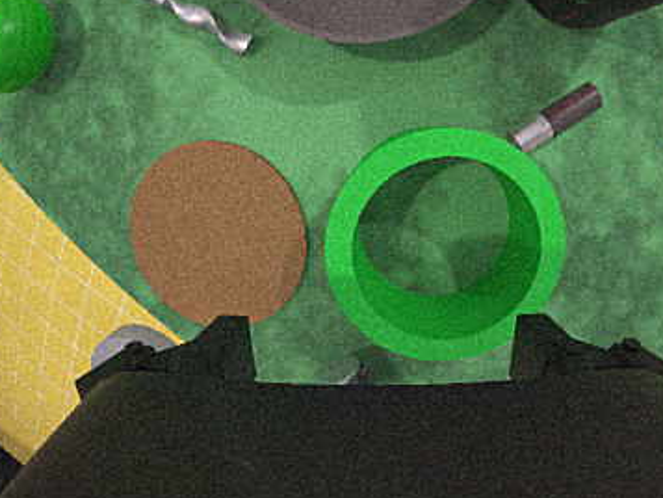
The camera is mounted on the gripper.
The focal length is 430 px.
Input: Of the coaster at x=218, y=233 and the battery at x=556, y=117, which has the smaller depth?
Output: battery
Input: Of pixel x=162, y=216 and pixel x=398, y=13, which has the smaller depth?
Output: pixel x=398, y=13
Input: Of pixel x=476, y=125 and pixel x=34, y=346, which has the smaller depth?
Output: pixel x=476, y=125
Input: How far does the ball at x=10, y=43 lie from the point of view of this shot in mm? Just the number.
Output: 159
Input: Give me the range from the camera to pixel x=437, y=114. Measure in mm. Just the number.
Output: 191
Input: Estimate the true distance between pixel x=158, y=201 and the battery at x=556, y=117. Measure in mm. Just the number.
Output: 203
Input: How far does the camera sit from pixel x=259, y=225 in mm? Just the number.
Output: 214
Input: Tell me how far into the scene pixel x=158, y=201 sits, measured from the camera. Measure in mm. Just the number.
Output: 217
